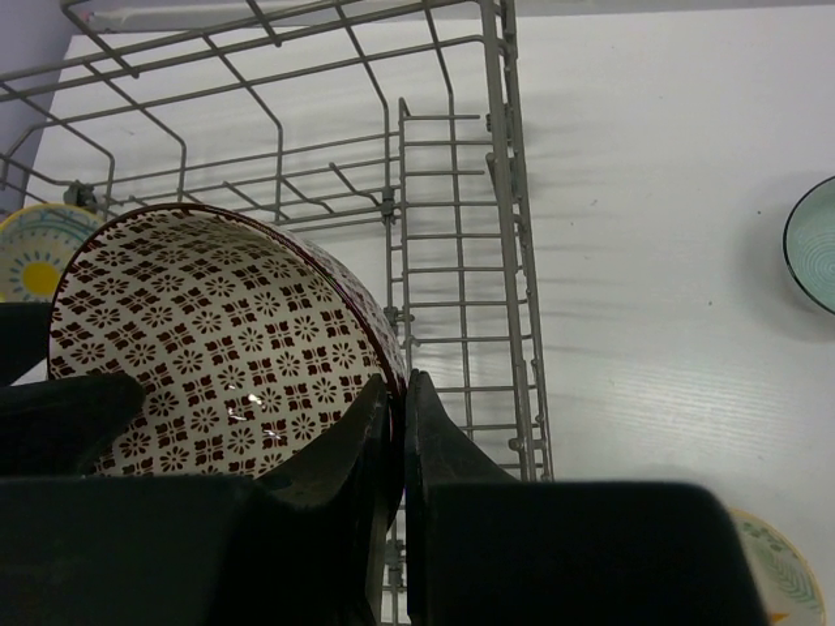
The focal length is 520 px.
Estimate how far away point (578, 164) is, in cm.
45.5
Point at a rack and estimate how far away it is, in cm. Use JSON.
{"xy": [369, 118], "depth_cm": 50.2}
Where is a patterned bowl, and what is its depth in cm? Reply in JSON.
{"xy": [251, 338], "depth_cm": 17.8}
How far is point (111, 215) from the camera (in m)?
0.535
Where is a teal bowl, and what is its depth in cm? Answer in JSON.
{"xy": [810, 227], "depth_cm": 37.1}
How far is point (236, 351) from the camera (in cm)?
17.8
